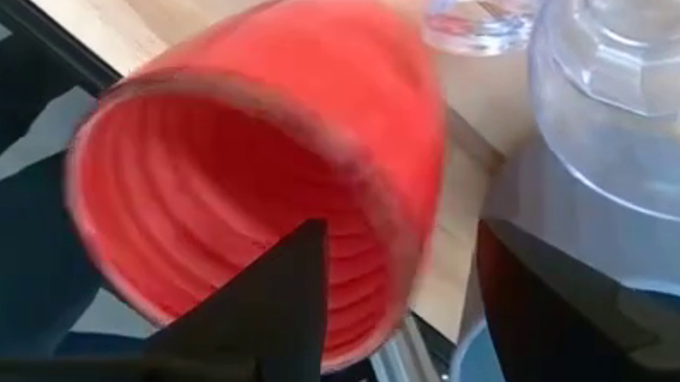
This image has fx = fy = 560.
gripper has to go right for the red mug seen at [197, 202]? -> No
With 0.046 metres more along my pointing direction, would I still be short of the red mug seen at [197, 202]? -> No
